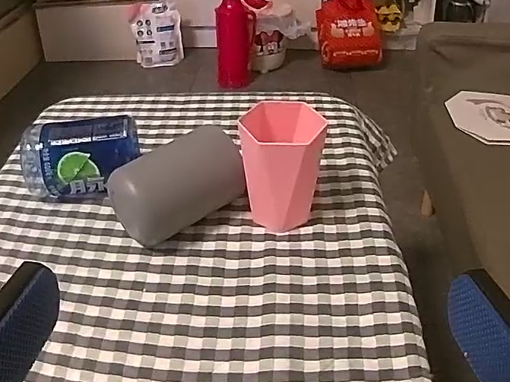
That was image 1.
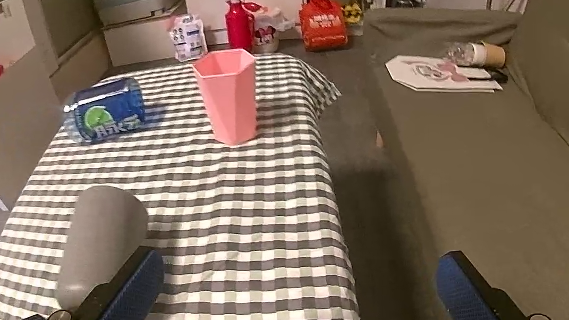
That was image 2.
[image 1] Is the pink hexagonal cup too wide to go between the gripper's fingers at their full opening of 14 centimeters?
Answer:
no
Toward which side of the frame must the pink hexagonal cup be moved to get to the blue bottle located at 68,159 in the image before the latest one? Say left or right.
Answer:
left
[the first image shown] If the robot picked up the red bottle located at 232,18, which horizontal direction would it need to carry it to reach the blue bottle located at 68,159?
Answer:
left
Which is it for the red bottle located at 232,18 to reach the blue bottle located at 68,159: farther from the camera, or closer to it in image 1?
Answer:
closer
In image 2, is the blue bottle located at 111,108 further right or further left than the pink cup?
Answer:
left
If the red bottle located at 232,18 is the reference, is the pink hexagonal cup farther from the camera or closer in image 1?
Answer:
closer
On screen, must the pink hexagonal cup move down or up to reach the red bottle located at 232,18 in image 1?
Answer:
up
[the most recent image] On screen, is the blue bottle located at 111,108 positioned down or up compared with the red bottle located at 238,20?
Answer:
down
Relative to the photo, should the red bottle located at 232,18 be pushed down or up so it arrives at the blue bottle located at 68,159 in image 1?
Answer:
down
